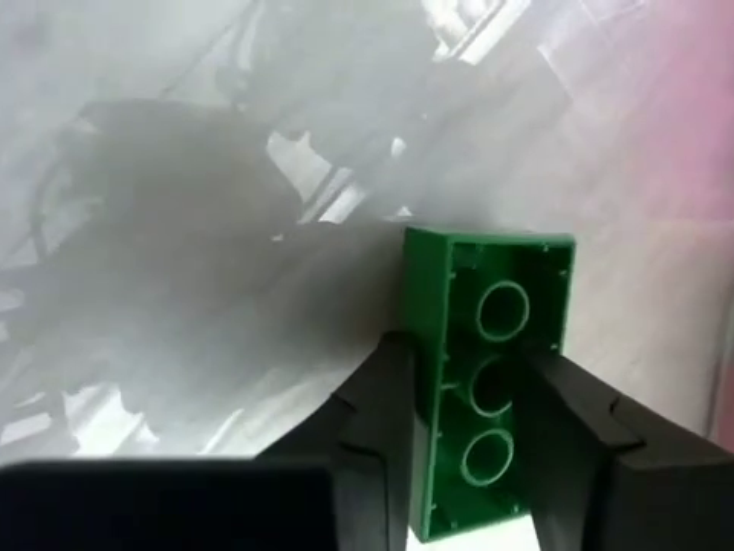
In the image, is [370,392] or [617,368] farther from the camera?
[617,368]

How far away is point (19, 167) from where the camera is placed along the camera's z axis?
0.078m

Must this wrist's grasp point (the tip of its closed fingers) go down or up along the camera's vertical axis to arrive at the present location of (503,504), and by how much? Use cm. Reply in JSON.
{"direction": "down", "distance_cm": 2.9}

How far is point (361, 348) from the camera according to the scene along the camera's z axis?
0.103 metres

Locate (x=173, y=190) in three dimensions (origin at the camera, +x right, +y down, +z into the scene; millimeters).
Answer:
(-32, -14, 85)

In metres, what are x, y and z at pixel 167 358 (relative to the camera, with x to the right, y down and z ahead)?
(-0.035, 0.015, 0.091)

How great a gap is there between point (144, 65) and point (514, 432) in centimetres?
9.0

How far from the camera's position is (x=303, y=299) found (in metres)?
0.097

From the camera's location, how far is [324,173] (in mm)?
93

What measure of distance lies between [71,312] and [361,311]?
0.165 feet

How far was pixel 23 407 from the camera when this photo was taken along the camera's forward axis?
86 millimetres

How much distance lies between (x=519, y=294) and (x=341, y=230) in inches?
1.43

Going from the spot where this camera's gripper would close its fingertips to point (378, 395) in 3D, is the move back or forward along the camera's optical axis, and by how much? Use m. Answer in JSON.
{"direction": "back", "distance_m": 0.034}

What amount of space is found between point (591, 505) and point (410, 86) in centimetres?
7.7

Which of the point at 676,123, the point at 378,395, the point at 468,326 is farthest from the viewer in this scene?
the point at 676,123

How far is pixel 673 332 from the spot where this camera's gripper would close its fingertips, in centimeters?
7.4

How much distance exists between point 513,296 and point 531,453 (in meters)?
0.029

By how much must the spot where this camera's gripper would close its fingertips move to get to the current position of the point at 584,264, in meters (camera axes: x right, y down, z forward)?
(0.035, -0.022, 0.010)

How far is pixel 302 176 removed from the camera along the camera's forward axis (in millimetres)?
92

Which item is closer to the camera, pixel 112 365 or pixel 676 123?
pixel 112 365

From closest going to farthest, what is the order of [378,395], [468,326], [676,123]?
1. [378,395]
2. [468,326]
3. [676,123]

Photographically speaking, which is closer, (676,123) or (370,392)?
(370,392)

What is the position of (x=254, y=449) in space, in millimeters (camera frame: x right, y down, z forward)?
(-22, 34, 100)

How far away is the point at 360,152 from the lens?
0.095 m

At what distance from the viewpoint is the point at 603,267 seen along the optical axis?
12.1 cm

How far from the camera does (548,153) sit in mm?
108
